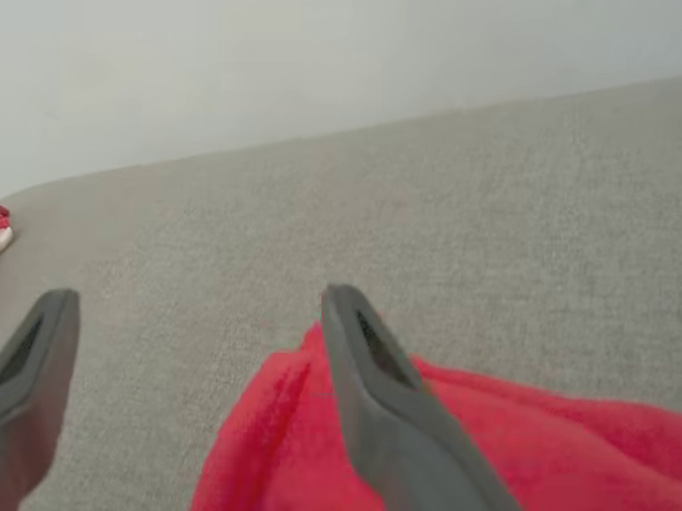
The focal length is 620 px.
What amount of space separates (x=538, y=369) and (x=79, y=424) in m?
0.17

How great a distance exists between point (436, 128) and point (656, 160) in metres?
0.13

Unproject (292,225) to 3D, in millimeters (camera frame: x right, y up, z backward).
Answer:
(-25, 15, -313)

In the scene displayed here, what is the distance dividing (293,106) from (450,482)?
554mm

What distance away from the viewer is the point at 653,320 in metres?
0.21

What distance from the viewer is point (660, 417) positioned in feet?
0.54

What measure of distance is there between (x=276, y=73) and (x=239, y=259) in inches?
13.02

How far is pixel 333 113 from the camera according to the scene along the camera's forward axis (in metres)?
0.59

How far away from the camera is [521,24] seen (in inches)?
19.63

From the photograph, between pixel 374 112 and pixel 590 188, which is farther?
pixel 374 112

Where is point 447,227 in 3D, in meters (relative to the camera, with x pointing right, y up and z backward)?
(0.044, 0.012, -0.275)

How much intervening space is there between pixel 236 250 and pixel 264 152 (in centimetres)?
13.3

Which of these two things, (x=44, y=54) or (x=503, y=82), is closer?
(x=503, y=82)

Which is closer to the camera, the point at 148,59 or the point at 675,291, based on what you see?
the point at 675,291

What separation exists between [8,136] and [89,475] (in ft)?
2.21

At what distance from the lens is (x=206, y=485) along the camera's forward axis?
15.5 centimetres

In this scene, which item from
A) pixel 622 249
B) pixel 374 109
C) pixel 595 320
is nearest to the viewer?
pixel 595 320

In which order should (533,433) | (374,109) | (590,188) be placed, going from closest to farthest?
(533,433), (590,188), (374,109)

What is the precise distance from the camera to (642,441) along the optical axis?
0.523ft

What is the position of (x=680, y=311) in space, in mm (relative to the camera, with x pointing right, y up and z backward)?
(101, -17, -208)

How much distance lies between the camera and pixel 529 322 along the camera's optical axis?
0.22 meters

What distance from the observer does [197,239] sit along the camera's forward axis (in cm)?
33.1

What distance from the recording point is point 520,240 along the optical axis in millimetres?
255
